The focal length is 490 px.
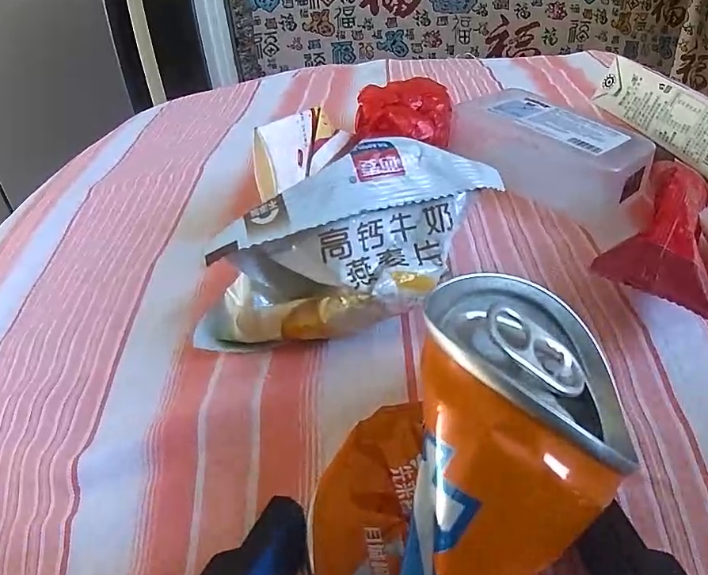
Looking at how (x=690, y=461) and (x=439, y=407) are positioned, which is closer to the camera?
(x=439, y=407)

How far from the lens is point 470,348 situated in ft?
0.265

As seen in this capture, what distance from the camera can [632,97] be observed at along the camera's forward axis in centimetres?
22.7

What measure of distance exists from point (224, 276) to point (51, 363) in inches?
3.26

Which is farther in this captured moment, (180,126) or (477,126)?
(180,126)

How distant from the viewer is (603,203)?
7.08 inches

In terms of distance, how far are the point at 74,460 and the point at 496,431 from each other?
0.450 ft

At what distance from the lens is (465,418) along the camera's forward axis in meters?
0.074

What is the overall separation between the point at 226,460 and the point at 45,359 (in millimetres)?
109

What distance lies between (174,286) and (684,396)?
7.56 inches

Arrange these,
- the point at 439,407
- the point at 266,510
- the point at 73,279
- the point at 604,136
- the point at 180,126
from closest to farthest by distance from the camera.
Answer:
the point at 439,407 < the point at 266,510 < the point at 604,136 < the point at 73,279 < the point at 180,126

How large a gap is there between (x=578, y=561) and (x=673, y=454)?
44 millimetres

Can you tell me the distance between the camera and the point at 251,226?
127mm

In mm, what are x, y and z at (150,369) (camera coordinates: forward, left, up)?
(161, 73, -26)

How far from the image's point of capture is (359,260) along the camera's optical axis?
0.133 metres

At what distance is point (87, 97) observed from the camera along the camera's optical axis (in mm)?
802

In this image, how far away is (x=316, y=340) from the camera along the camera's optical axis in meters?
0.158

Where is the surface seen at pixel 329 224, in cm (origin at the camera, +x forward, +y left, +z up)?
(12.8, 0.7, 1.7)

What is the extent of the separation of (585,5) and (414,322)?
950 millimetres

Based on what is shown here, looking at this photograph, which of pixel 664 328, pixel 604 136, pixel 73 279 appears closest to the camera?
pixel 664 328

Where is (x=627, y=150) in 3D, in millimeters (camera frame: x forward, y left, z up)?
(181, -113, 64)

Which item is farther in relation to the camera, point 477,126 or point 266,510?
point 477,126

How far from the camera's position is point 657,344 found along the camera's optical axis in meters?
0.137
